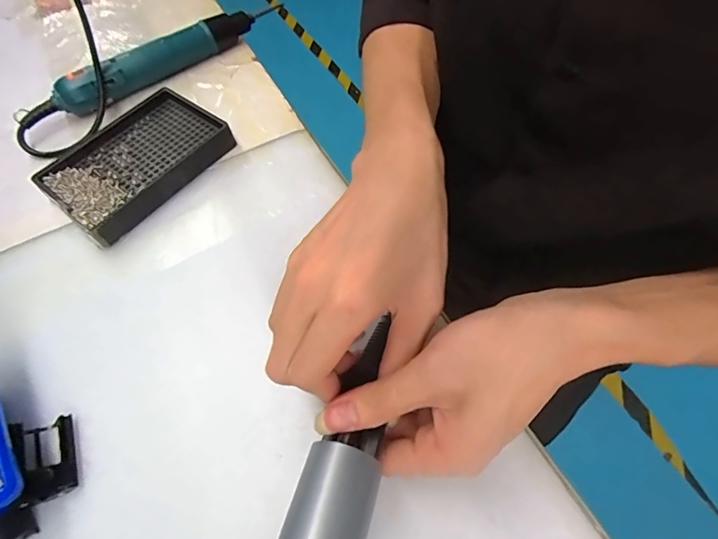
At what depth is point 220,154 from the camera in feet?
1.244

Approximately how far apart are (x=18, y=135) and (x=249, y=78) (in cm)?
21.5

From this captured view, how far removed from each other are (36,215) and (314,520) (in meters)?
0.329

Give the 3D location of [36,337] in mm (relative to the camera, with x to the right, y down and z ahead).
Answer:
(-222, 46, 307)

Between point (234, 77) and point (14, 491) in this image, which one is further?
point (234, 77)

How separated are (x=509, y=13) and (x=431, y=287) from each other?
0.153 m

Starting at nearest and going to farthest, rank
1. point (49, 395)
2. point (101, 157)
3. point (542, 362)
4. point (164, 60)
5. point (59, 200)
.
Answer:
1. point (542, 362)
2. point (49, 395)
3. point (59, 200)
4. point (101, 157)
5. point (164, 60)

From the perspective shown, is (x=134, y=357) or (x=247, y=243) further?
(x=247, y=243)

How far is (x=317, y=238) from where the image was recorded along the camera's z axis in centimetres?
22.1

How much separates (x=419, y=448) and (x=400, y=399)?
2.8 centimetres

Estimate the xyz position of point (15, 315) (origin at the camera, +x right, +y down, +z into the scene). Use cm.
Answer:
(-24.3, 3.1, 31.6)

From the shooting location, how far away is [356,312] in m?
0.194

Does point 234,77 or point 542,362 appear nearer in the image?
point 542,362

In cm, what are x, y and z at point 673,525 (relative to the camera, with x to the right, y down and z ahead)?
(104.9, 84.5, 149.4)

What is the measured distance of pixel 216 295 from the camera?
321 mm

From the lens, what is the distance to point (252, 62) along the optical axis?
45.0 centimetres

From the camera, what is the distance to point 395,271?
20.3cm

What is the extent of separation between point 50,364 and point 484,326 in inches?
11.07

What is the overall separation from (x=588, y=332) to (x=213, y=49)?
447mm

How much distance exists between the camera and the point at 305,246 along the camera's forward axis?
222mm

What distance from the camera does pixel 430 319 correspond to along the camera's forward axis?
22.4 centimetres

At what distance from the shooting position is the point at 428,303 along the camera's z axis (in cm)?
22.1

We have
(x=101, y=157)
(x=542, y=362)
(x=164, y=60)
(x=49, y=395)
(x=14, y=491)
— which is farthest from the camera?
(x=164, y=60)
